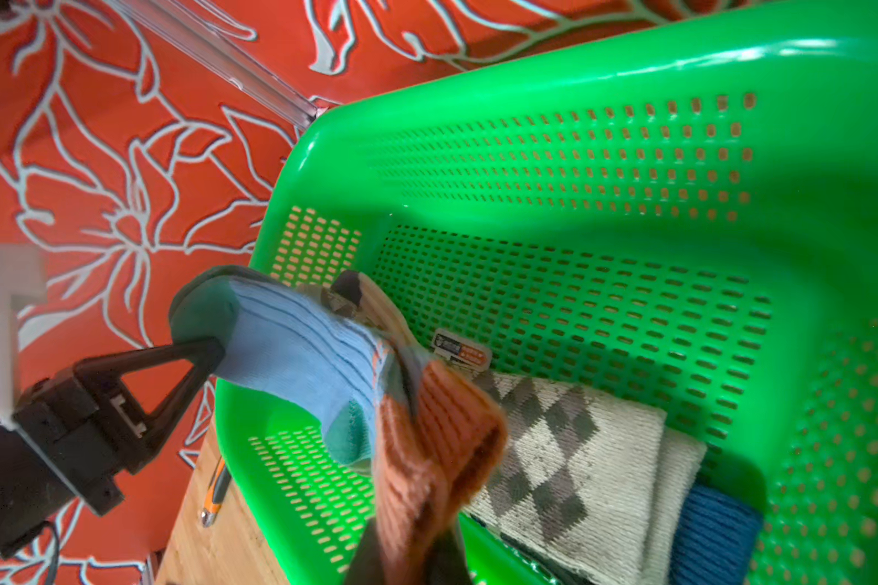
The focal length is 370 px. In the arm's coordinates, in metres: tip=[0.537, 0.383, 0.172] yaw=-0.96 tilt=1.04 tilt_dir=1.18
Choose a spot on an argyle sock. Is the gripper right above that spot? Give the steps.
Argyle sock: pixel (566, 453)
Going straight down, the gripper lands at: (578, 507)
Error right in the image: about -0.002 m
Error up in the image: about 0.023 m
Image right, in the arm's axes = (cos(yaw), sin(yaw)) = (cos(-0.96), sin(-0.96)) = (0.574, -0.819)
Image up, in the arm's axes = (-sin(yaw), cos(yaw)) = (0.819, 0.574)
Move = error right * image right + error up * image up = -0.002 * (0.574, -0.819) + 0.023 * (0.819, 0.574) = (0.018, 0.015) m
Target = tip + move = (0.537, 0.383) + (0.018, 0.015) = (0.555, 0.398) m
Distance to move = sqrt(0.018^2 + 0.015^2) = 0.023 m
Lined up (within 0.02 m)? 0.023 >= 0.02, so no
